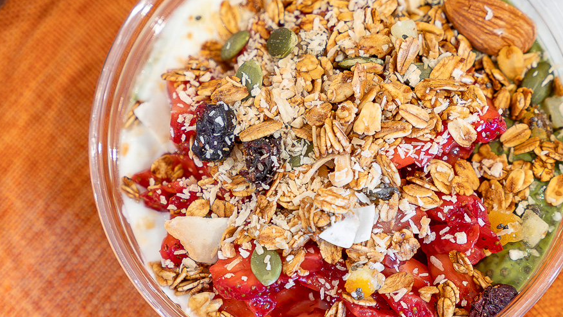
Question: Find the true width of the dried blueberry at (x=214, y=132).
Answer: Approx. 9 mm

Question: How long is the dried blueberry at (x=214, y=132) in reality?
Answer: Approx. 13 mm

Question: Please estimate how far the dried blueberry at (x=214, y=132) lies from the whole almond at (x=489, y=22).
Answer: Approx. 71 mm

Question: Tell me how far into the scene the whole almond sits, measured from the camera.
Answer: Approx. 190 mm

